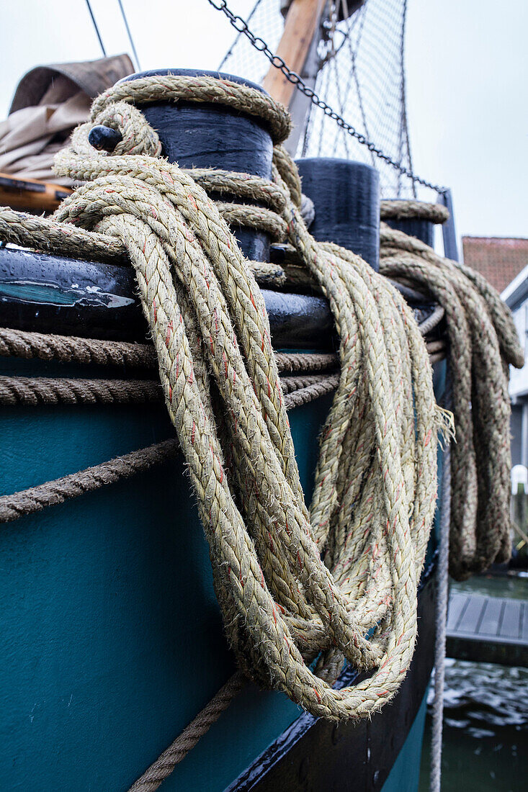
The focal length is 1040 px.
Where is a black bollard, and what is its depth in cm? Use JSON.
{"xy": [213, 143], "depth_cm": 180.6}
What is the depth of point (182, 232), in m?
1.480
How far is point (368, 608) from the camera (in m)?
1.685
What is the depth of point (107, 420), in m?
1.450
